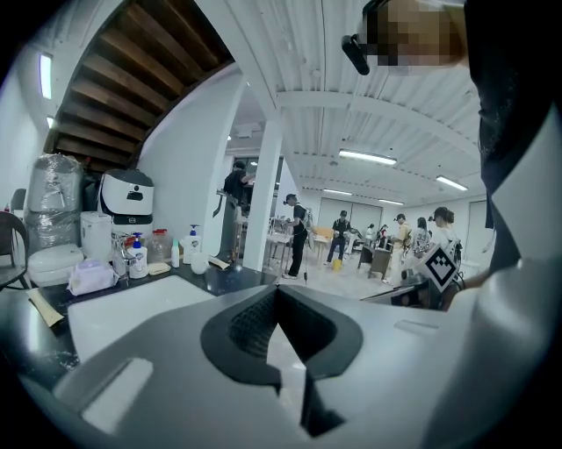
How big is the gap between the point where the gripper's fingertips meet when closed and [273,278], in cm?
57.2

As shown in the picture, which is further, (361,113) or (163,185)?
(361,113)

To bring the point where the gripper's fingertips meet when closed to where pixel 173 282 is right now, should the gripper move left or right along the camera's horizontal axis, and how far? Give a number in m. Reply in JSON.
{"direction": "left", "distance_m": 0.417}

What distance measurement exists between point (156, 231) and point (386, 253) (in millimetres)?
4342

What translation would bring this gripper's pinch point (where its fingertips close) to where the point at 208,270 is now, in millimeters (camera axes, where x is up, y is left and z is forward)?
(-184, 346, 470)

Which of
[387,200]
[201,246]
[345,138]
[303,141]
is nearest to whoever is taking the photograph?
[201,246]

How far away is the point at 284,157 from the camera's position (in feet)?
10.395

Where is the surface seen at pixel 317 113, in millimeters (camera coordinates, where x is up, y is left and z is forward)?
(1810, -651, 1804)

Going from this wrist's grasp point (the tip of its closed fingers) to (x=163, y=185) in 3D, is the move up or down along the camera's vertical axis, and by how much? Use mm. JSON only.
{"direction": "up", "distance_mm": 463}

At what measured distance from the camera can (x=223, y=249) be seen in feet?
5.487

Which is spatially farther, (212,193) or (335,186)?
(335,186)

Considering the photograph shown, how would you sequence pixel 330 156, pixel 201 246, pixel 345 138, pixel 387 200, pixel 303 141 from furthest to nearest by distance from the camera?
pixel 387 200, pixel 330 156, pixel 303 141, pixel 345 138, pixel 201 246

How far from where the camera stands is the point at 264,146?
183.9cm

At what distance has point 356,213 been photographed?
4.129 metres

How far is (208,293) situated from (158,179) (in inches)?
64.08

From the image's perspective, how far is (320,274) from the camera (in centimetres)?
290.9

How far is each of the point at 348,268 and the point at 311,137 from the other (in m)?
3.554

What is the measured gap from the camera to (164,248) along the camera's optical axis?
0.974m

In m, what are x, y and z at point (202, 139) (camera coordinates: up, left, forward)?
(0.797, 0.735, 1.065)

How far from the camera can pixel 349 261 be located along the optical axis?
413.0cm

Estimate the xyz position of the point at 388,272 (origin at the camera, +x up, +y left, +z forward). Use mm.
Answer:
(-1290, -2804, 2692)

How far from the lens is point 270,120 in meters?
1.827

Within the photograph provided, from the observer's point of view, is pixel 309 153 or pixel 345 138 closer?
pixel 345 138

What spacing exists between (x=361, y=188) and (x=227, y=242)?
4.301 meters

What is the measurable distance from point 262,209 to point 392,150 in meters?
2.970

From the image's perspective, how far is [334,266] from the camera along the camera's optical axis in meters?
3.281

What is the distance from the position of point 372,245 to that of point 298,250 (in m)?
2.345
